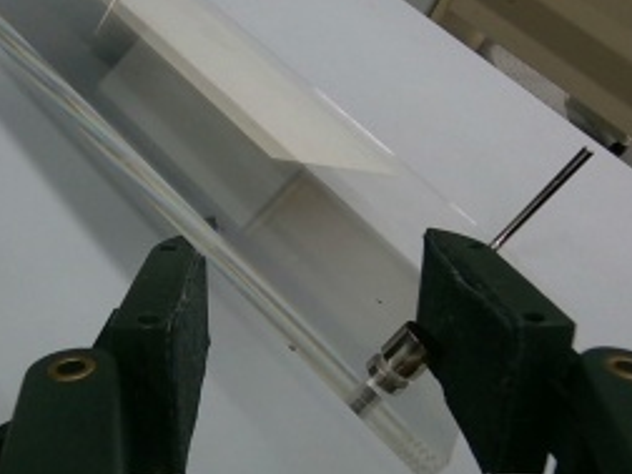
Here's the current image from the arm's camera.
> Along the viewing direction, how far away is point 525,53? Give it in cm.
It's 142.2 cm away.
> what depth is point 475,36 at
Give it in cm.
181.2 cm from the camera.
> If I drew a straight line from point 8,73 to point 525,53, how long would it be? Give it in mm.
Around 1406 mm, point to point.
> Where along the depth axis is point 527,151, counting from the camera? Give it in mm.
Depth: 407 mm.
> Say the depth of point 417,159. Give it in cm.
Estimated at 34.1 cm.
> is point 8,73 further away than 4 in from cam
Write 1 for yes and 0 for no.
1
